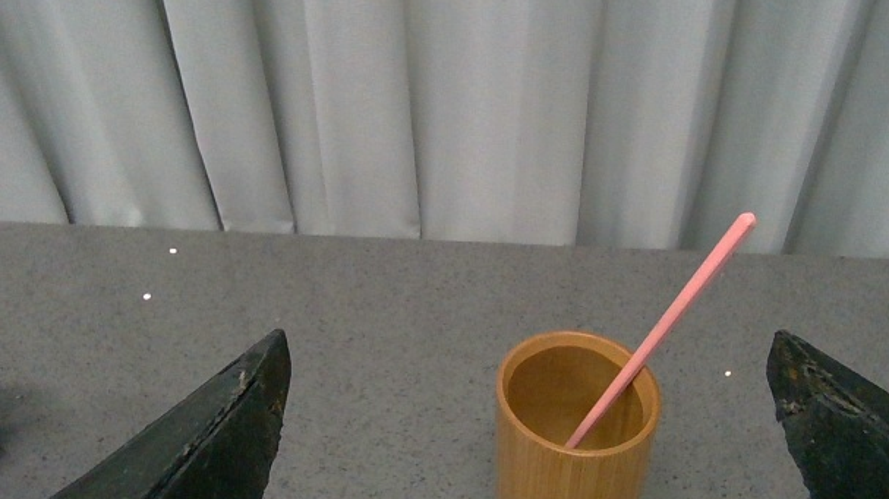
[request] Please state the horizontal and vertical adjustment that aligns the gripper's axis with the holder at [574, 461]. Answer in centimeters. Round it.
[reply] It's 4 cm right and 16 cm down.
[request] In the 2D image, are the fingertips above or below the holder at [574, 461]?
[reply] The fingertips appear above the holder at [574, 461] in the 2D image.
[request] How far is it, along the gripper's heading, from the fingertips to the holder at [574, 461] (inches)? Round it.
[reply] Approx. 4 in.
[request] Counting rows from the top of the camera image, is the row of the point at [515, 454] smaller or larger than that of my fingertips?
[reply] The row number is larger for the point at [515, 454].
